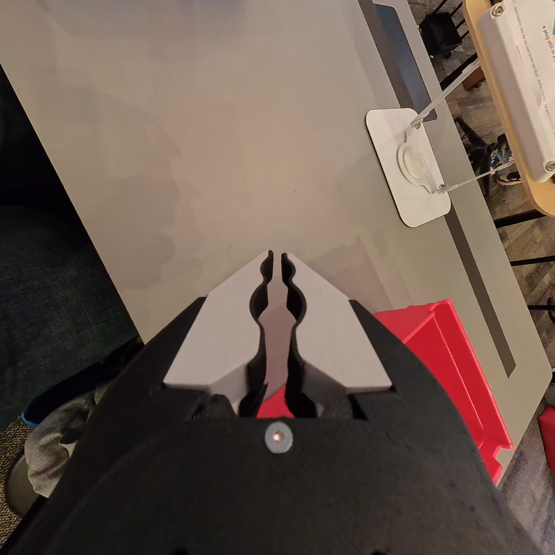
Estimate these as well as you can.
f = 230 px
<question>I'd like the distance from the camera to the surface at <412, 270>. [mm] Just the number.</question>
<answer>419</answer>
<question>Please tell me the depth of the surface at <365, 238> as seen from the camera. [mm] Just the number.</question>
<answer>382</answer>
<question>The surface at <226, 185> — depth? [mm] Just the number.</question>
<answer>292</answer>
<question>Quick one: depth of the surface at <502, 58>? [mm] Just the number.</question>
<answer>278</answer>
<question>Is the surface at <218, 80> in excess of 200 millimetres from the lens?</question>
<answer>Yes.</answer>
